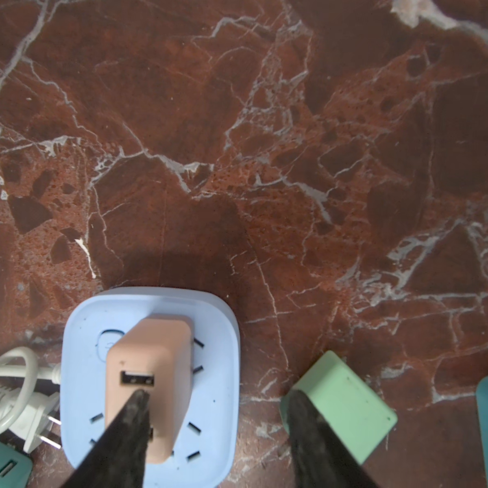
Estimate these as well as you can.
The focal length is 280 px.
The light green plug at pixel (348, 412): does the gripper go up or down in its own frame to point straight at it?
down

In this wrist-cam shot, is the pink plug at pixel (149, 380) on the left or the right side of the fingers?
left

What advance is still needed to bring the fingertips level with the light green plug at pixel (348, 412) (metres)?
approx. 0.028 metres

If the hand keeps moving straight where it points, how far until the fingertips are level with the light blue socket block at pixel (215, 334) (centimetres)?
approx. 4.9 centimetres

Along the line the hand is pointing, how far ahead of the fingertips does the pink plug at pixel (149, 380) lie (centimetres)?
approx. 0.7 centimetres

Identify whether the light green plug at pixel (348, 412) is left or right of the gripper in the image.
right

